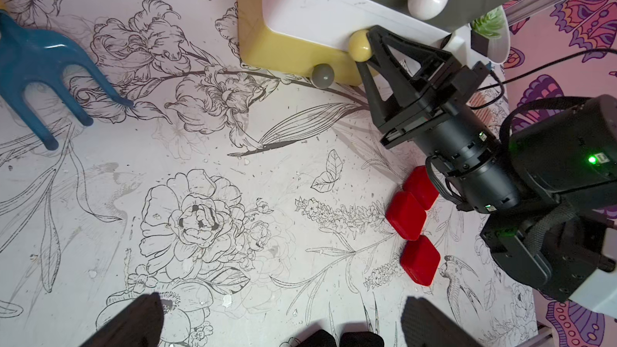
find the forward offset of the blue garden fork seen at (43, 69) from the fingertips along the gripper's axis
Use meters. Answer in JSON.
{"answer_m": 0.175}
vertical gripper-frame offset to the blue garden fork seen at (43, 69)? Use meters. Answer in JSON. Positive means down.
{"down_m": -0.055}
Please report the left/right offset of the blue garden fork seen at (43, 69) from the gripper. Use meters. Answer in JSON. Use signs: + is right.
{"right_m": -0.211}
